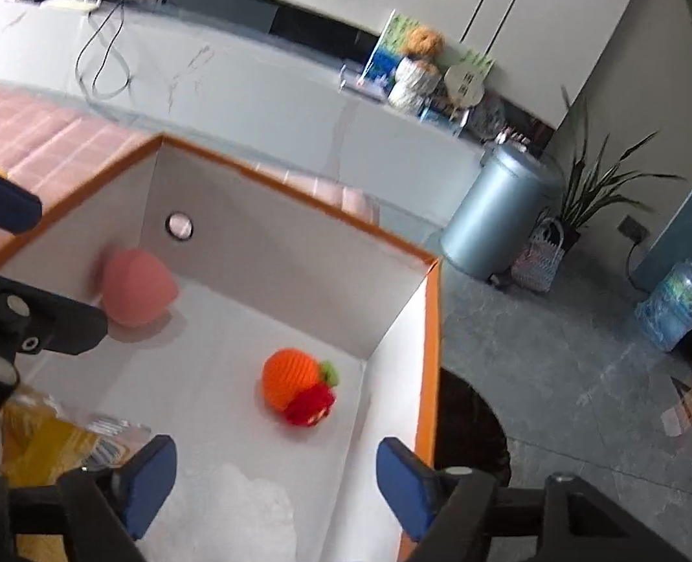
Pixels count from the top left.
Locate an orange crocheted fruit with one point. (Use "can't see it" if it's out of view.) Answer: column 296, row 387
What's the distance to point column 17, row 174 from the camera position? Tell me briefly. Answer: About 0.390m from the camera.
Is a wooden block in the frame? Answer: no
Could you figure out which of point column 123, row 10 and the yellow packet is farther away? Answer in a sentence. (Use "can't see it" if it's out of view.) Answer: I think point column 123, row 10.
